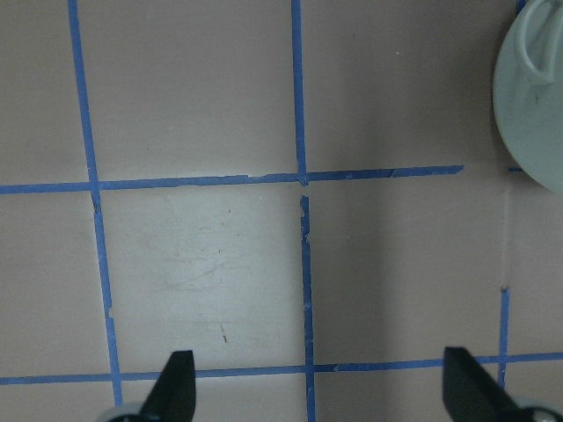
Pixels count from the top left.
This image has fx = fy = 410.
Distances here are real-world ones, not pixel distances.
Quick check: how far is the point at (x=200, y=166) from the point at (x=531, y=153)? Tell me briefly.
Somewhere around 36.3cm.
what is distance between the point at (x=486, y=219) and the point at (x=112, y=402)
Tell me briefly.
approx 51.2cm
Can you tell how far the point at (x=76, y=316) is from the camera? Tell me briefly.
Depth: 49.3cm.
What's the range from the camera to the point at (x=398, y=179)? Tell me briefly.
Looks like 46.8cm.
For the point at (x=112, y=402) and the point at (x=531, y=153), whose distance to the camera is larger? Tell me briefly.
Probably the point at (x=112, y=402).
